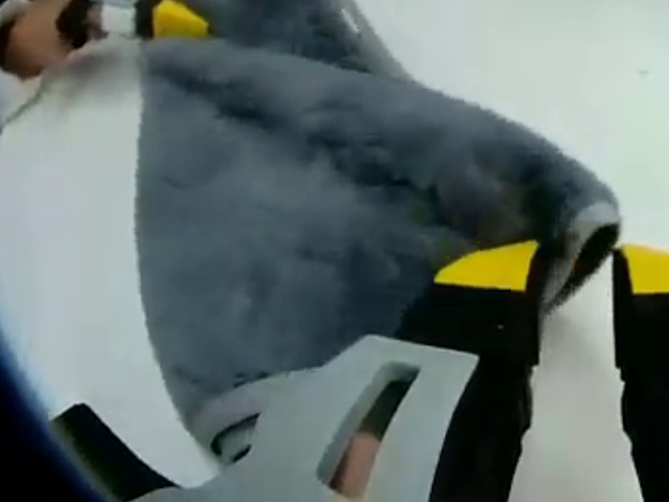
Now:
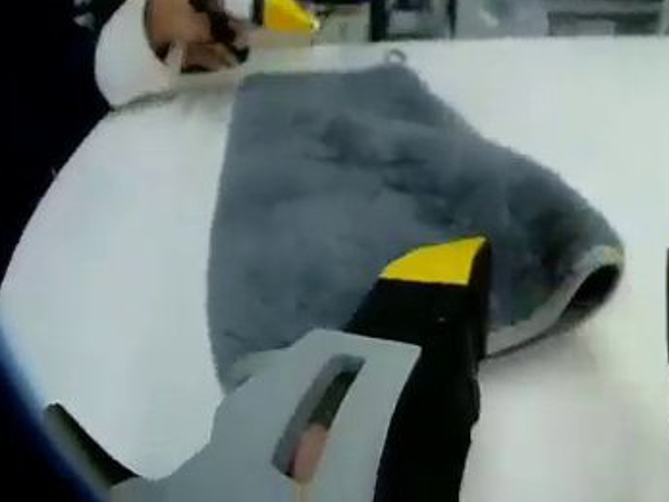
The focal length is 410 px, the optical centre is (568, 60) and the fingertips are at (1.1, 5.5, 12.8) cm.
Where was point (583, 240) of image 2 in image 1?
[575, 197]
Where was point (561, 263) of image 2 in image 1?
[556, 225]
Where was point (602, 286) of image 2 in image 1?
[599, 248]
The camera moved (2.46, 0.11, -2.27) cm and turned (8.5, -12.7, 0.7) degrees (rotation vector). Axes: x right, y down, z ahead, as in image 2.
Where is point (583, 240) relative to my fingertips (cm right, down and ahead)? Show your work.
In image 1: (575, 197)
Lens distortion: small
Without the rotation = (575, 197) rotated by (-8.5, 12.7, -0.7) degrees = (674, 274)
Parallax in x = 674 - 583 = 91 px
Pixels from centre = 674 - 568 = 106 px
Depth = (focal length · move right - pixels from centre · move ahead) / parallax = (410 · 2.46 - 106 · (-2.27)) / 91 = (1008.6 - (-240.62)) / 91 = 1249.22 / 91 = 13.7 cm
Right of the camera ≈ 0.5 cm
Down from the camera ≈ 6.5 cm
From the fingertips = (right, down, depth) - fingertips = (0.5, 6.5, 13.7) - (1.1, 5.5, 12.8) = (-0.6, 1.0, 0.9) cm
Is that point where the fingertips would close? maybe
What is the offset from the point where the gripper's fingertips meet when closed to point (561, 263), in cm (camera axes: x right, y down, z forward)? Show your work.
In image 1: (556, 225)
Lens distortion: large, but it mostly cancels out here
Without the rotation = (556, 225) rotated by (-8.5, 12.7, -0.7) degrees = (653, 305)
Parallax in x = 653 - 561 = 92 px
Pixels from centre = 653 - 568 = 85 px
Depth = (focal length · move right - pixels from centre · move ahead) / parallax = (410 · 2.46 - 85 · (-2.27)) / 92 = (1008.6 - (-192.95)) / 92 = 1201.55 / 92 = 13.1 cm
Right of the camera ≈ -0.2 cm
Down from the camera ≈ 7.2 cm
From the fingertips = (right, down, depth) - fingertips = (-0.2, 7.2, 13.1) - (1.1, 5.5, 12.8) = (-1.3, 1.7, 0.3) cm
Is that point where the fingertips would close? maybe
